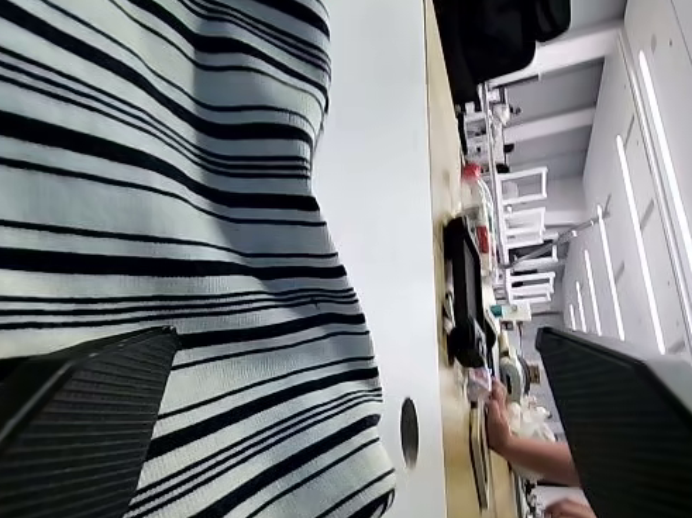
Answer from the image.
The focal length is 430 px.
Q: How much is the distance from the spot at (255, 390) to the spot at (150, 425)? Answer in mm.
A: Approximately 43mm.
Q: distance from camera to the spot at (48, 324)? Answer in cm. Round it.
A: Looks like 8cm.
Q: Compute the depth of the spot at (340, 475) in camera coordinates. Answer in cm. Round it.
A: Looks like 16cm.
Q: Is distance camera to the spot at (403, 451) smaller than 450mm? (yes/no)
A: yes
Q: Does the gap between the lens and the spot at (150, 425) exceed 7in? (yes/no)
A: no
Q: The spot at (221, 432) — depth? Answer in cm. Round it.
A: About 11cm.
